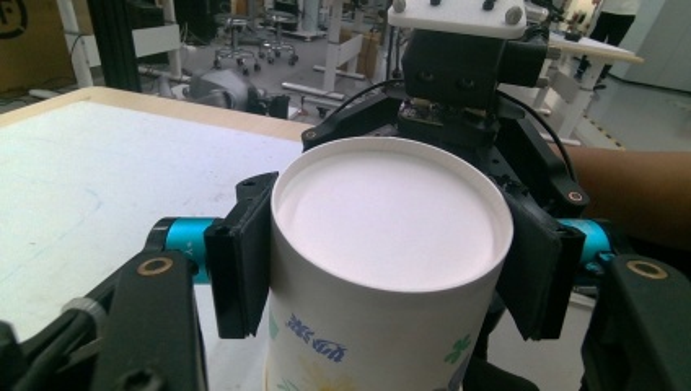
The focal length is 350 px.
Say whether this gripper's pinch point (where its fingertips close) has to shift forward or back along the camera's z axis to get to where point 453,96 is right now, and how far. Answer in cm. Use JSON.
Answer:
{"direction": "forward", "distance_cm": 4.8}

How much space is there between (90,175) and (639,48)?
5323 millimetres

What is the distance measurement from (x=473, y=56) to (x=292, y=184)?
0.101 meters

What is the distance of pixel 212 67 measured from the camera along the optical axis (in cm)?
287.1

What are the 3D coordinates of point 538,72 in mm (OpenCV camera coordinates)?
(80, -50, 145)

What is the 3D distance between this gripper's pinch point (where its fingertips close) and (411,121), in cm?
7.6

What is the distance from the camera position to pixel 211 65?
293.6cm

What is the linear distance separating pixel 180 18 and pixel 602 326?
3.803 metres

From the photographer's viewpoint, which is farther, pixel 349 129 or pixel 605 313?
pixel 349 129

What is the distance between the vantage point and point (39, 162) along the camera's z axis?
1.189 ft

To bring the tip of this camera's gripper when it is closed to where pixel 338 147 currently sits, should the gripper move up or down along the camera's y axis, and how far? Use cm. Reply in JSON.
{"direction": "up", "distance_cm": 2.0}

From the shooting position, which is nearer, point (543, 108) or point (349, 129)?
point (349, 129)

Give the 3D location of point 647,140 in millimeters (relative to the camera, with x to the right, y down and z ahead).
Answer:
(2400, -415, 2770)

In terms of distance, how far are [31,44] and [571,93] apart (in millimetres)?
3469

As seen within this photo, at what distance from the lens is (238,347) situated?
8.65 inches

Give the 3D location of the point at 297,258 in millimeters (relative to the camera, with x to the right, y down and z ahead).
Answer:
(-10, 13, 73)

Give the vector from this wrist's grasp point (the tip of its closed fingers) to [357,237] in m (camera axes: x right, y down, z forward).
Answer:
(-0.008, 0.003, -0.033)

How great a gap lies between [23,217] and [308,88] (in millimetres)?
2535

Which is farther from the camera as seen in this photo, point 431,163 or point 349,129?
point 349,129

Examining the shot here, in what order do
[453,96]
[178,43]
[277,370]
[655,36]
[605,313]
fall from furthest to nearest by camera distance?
1. [655,36]
2. [178,43]
3. [453,96]
4. [277,370]
5. [605,313]

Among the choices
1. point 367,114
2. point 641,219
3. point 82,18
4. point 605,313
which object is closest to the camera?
point 605,313

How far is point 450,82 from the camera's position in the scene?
153mm

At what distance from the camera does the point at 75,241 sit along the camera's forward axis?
10.83 inches

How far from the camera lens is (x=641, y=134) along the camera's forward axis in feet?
9.469

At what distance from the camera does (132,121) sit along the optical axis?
47.6cm

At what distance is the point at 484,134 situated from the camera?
16.1cm

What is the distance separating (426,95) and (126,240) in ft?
0.855
